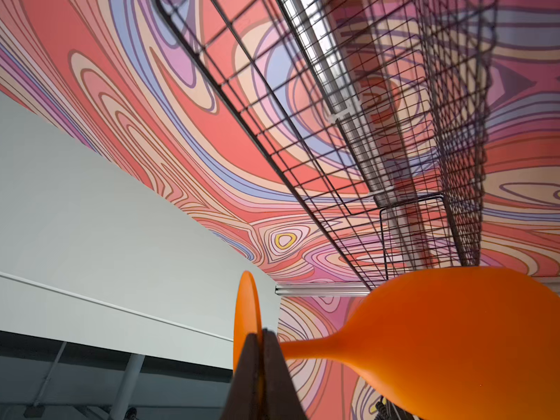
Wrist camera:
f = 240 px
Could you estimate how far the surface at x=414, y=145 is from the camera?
Approx. 353 millimeters
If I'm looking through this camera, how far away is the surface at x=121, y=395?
Approx. 1373 millimeters
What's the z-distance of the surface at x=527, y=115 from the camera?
Approx. 303 millimeters
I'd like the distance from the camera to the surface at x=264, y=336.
Approx. 87 millimeters
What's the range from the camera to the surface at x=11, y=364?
Approx. 1214 millimeters
